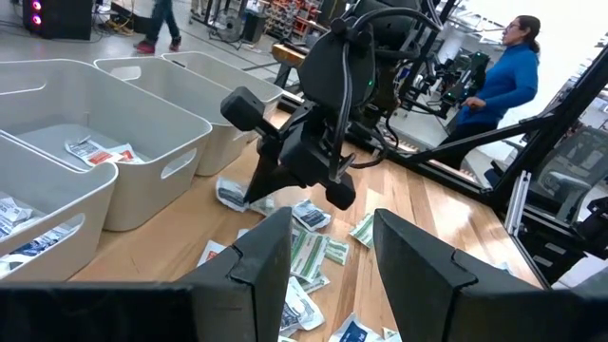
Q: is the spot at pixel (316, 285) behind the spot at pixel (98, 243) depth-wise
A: Yes.
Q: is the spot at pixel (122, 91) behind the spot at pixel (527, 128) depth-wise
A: No.
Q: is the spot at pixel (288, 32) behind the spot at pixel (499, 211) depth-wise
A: Yes.
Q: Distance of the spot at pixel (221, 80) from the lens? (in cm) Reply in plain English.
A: Its depth is about 60.1 centimetres.
